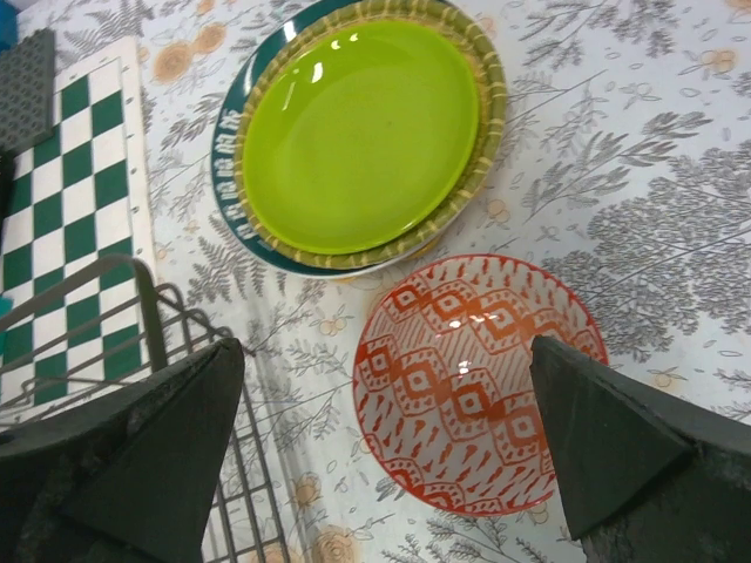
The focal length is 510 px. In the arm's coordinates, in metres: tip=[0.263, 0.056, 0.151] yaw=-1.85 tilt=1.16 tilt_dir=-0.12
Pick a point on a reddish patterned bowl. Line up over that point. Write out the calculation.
Reddish patterned bowl: at (447, 409)
Spot straight below the gripper: (480, 382)
Gap right in the image: about -0.018 m
Gap up in the image: about -0.014 m
Image right, in the arm's axes = (cos(yaw), sin(yaw)) = (cos(-1.85), sin(-1.85)) = (-0.276, -0.961)
Image up, in the arm's axes = (-sin(yaw), cos(yaw)) = (0.961, -0.276)
Move = gap right * image right + gap up * image up = -0.018 * (-0.276, -0.961) + (-0.014) * (0.961, -0.276) = (-0.008, 0.021) m
Goal = tip + move = (0.263, 0.056) + (-0.008, 0.021) = (0.255, 0.077) m
Distance to move = sqrt((-0.008)^2 + 0.021^2) = 0.022 m
Lined up before the move (within 0.02 m)? 0.022 >= 0.02, so no
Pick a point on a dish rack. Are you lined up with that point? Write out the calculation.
Dish rack: at (247, 534)
Spot straight below the gripper: (480, 382)
Gap right in the image: about -0.150 m
Gap up in the image: about -0.087 m
Image right, in the arm's axes = (cos(yaw), sin(yaw)) = (cos(-1.85), sin(-1.85)) = (-0.276, -0.961)
Image up, in the arm's axes = (-sin(yaw), cos(yaw)) = (0.961, -0.276)
Move = gap right * image right + gap up * image up = -0.150 * (-0.276, -0.961) + (-0.087) * (0.961, -0.276) = (-0.042, 0.168) m
Goal = tip + move = (0.263, 0.056) + (-0.042, 0.168) = (0.221, 0.224) m
Distance to move = sqrt((-0.042)^2 + 0.168^2) = 0.173 m
Lined up (within 0.02 m)? 0.173 >= 0.02, so no
